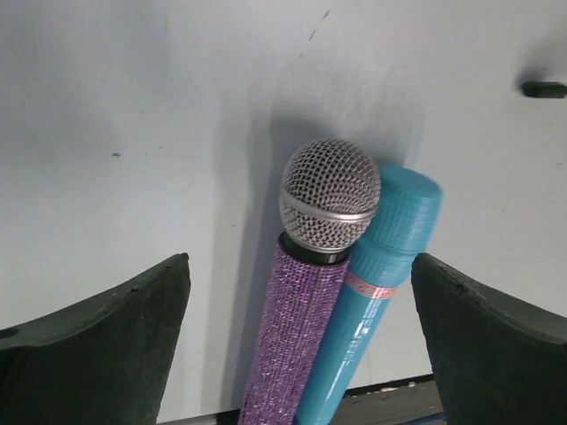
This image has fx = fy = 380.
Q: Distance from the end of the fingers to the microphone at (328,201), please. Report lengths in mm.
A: 34
